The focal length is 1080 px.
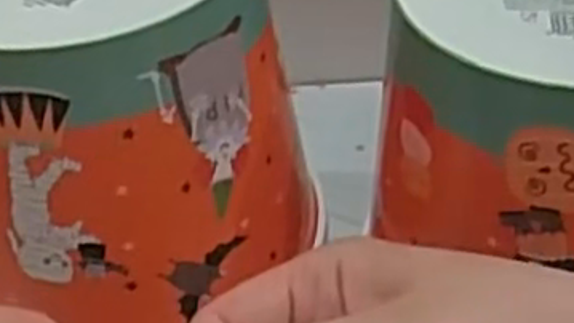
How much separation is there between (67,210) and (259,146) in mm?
72

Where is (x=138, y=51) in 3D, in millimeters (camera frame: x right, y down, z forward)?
(-47, -34, 339)

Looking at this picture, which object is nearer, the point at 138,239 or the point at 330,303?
the point at 330,303

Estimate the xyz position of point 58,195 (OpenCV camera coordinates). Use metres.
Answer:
(-0.076, 0.011, 0.361)

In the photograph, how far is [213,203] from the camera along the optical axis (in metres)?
0.380

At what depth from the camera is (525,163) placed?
340 millimetres

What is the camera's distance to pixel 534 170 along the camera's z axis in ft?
1.115

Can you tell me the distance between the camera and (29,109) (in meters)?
0.344

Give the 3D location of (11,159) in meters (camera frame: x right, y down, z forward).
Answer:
(-0.090, -0.001, 0.355)

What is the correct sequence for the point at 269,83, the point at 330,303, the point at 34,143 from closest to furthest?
the point at 330,303 → the point at 34,143 → the point at 269,83

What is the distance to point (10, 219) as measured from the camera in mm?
370

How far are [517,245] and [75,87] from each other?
15.2cm

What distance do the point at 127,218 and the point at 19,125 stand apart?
4.9cm

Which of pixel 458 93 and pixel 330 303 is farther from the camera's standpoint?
pixel 458 93

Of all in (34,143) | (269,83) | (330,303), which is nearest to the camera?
(330,303)

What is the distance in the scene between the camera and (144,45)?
33.9 cm

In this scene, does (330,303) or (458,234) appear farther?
(458,234)

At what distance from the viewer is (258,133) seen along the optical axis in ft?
1.275

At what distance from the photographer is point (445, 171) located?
365mm

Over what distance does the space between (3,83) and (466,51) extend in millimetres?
147

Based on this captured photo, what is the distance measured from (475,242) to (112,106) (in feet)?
0.422

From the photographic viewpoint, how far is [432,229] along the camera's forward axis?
1.236 feet

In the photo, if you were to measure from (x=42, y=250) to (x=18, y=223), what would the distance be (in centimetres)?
1.3
